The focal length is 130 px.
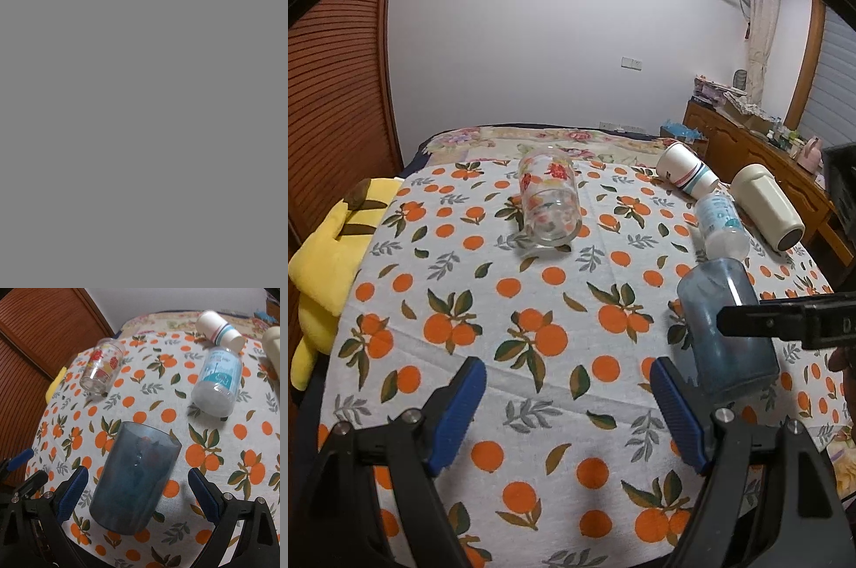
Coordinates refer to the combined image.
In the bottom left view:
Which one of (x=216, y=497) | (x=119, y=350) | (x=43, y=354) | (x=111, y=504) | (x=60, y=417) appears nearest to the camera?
(x=216, y=497)

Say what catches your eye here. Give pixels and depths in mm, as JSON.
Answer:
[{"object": "translucent blue cup", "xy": [135, 475], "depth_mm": 100}, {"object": "orange-print tablecloth", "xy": [217, 460], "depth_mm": 134}]

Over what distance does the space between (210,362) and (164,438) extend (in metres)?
0.111

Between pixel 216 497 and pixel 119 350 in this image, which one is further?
pixel 119 350

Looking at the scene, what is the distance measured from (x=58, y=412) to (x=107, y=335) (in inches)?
44.70

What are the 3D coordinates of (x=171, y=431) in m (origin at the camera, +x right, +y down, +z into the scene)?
(0.041, 0.004, 0.168)

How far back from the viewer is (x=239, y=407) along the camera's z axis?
0.145m

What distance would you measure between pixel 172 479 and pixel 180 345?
0.250 meters

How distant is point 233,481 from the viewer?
0.383 feet

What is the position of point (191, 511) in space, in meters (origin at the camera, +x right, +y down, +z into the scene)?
(0.059, 0.094, 0.121)

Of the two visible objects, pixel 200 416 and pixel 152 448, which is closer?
pixel 152 448

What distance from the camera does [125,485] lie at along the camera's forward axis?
0.323 ft

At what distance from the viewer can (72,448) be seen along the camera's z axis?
0.215 m

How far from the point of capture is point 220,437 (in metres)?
0.143

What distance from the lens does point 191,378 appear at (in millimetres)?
189

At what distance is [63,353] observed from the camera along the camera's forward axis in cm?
66.7

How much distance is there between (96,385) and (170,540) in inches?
10.26

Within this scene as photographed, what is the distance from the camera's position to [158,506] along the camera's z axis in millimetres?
136
